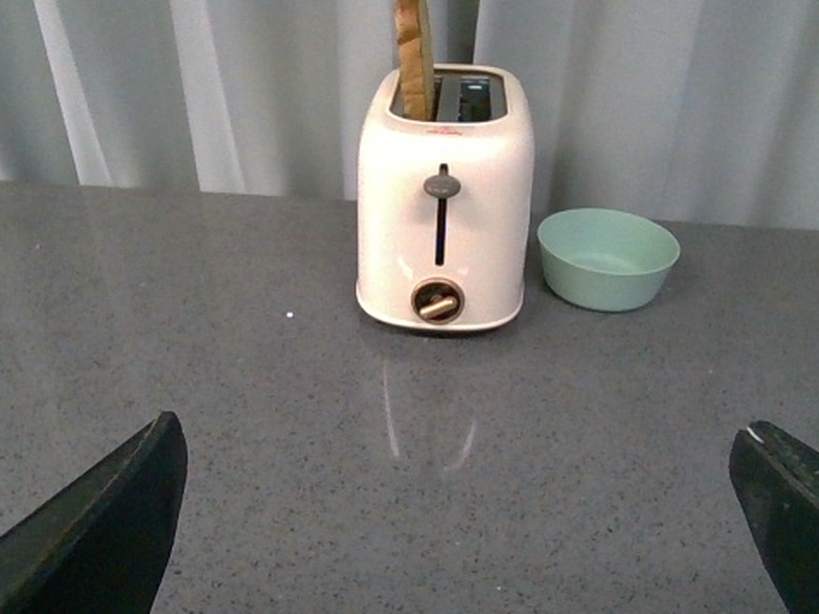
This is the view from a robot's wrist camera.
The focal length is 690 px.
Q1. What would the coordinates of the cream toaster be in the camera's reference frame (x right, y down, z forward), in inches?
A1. 1.4, -2.9, 17.5

